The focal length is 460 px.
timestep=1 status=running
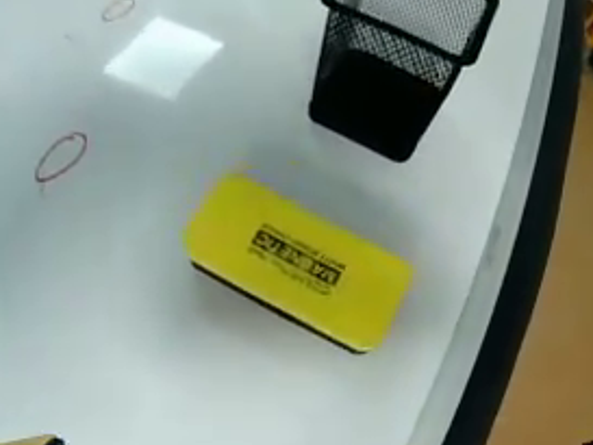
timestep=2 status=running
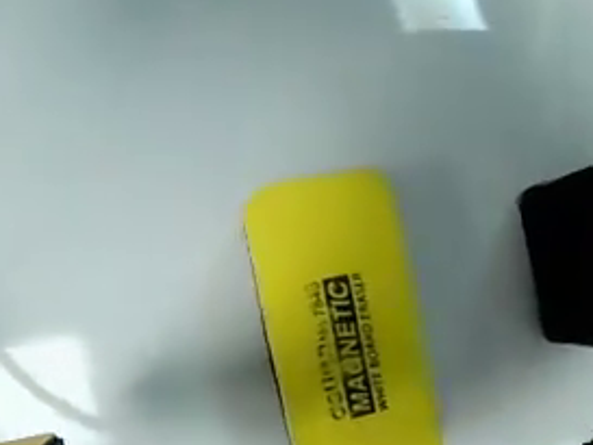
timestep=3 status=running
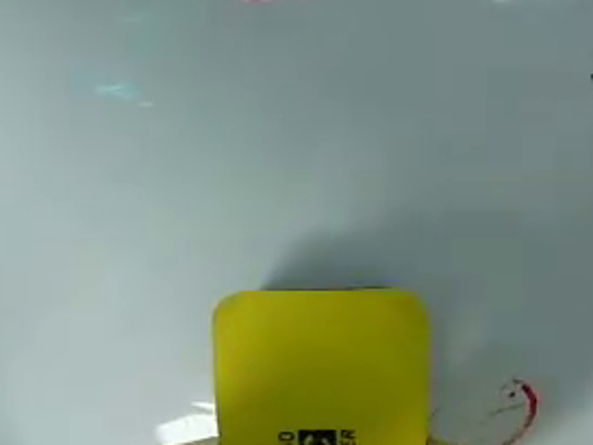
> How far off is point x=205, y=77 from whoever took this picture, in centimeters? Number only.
14.3
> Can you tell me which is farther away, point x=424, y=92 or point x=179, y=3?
point x=179, y=3
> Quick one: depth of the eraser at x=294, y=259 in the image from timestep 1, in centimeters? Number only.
22.1
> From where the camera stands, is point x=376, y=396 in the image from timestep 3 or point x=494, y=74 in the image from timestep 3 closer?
point x=376, y=396 in the image from timestep 3
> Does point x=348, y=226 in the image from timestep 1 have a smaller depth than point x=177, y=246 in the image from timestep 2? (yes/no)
no
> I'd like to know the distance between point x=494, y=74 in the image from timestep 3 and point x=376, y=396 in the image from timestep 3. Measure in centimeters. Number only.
10.0
